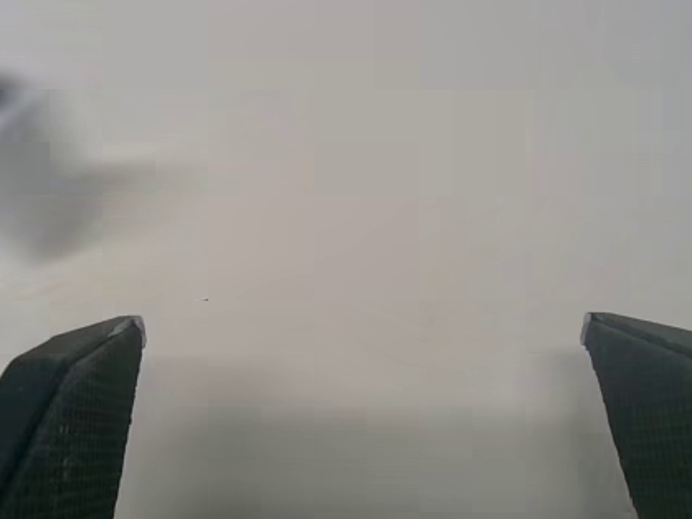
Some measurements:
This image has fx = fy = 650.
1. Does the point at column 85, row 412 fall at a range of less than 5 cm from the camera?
no
